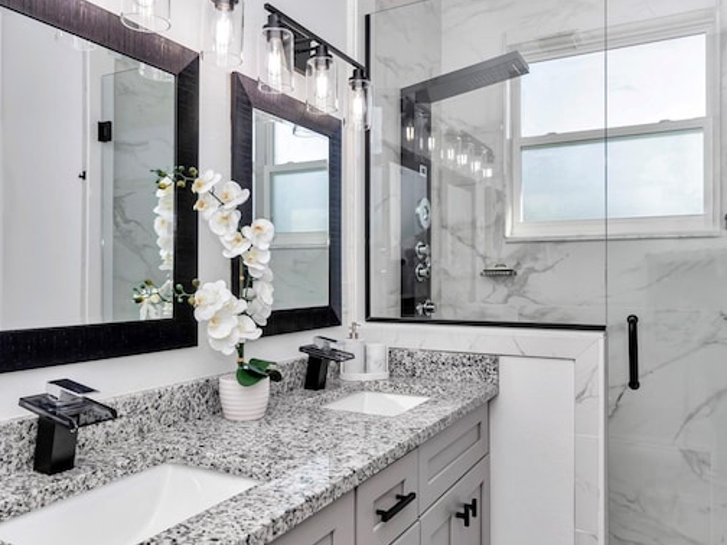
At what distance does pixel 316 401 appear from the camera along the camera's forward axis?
179 centimetres

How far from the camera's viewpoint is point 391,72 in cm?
242

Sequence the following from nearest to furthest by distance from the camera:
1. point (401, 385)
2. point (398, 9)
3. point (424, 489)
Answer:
point (424, 489) → point (401, 385) → point (398, 9)

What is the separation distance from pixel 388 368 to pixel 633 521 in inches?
46.4

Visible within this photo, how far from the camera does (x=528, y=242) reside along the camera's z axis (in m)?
2.13

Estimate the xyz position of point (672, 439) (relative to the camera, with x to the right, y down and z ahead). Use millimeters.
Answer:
(1189, 641, 2340)

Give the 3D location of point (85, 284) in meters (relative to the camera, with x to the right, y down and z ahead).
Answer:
(-0.59, 0.03, 1.25)

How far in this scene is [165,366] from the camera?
145 cm

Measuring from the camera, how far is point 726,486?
2.23 m

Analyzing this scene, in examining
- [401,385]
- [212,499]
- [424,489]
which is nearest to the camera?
[212,499]

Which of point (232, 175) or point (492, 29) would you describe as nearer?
point (232, 175)

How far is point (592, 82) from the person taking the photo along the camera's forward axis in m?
2.22

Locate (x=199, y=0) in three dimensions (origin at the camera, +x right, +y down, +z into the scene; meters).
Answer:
(-0.44, -0.73, 1.57)

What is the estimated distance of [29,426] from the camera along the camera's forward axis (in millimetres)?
1094

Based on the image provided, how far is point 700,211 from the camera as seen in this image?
7.47ft

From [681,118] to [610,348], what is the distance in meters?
0.93

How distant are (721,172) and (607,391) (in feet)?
3.04

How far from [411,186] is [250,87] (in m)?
0.83

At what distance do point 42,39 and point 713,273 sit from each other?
2.24 m

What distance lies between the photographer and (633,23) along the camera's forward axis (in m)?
2.39

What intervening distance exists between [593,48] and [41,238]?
6.52 feet

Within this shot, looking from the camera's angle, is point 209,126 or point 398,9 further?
point 398,9

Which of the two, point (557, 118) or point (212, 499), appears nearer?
point (212, 499)
